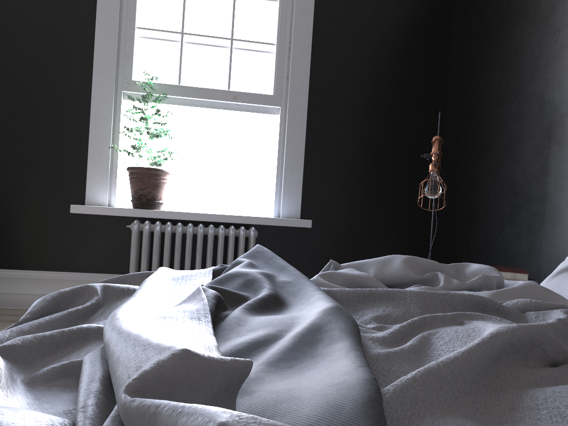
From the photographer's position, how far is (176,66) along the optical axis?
4.26 m

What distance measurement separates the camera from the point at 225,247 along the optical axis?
4455 mm

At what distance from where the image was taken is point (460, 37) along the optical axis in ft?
15.0

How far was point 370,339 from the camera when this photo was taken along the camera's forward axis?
104cm

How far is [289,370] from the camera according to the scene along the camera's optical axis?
75 cm

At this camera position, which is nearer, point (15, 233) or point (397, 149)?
point (15, 233)

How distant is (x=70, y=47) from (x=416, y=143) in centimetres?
322

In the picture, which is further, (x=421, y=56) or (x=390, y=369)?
(x=421, y=56)

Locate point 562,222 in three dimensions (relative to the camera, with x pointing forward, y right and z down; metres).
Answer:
(3.12, 1.77, 0.00)

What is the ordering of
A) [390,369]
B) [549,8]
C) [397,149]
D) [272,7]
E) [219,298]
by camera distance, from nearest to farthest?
[390,369] < [219,298] < [549,8] < [272,7] < [397,149]

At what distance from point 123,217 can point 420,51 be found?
3.17m

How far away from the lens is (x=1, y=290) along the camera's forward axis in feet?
13.6

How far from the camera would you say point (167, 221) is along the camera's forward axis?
437cm

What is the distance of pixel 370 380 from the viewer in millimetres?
629

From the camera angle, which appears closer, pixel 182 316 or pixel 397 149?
pixel 182 316

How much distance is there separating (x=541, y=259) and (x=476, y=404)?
289cm

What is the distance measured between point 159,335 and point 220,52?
12.8 ft

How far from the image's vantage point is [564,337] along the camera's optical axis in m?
1.17

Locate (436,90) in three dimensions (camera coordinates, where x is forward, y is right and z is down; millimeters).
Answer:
(4737, 1467, -1278)

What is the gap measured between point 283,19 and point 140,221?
7.20ft

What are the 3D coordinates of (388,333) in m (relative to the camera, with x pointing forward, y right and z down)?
(1.09, 0.23, 0.24)

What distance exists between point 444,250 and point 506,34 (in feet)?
6.29

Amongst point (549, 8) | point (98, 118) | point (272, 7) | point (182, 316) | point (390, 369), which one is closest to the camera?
point (390, 369)
